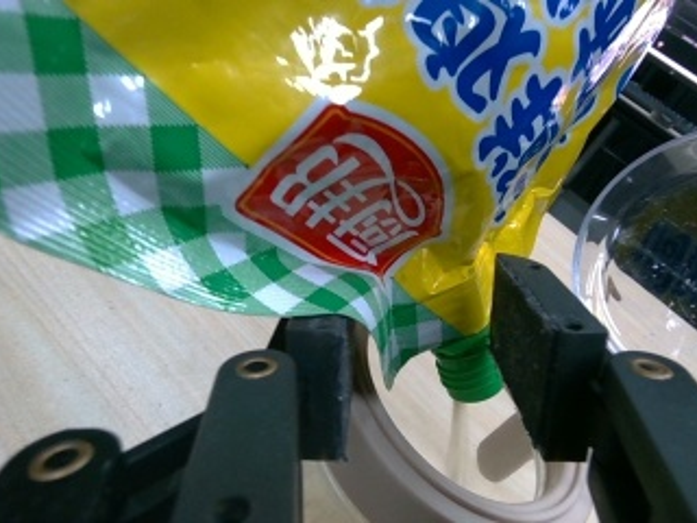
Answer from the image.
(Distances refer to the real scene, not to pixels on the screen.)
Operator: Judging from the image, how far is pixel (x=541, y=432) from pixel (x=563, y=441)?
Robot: 0.4 centimeters
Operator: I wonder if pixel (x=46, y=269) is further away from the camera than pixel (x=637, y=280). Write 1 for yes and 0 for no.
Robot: 1
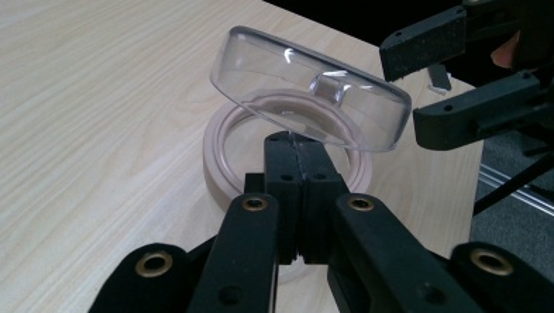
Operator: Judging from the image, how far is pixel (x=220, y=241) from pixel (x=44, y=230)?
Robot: 19.7 centimeters
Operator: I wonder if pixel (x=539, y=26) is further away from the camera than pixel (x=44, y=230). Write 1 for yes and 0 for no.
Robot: 0
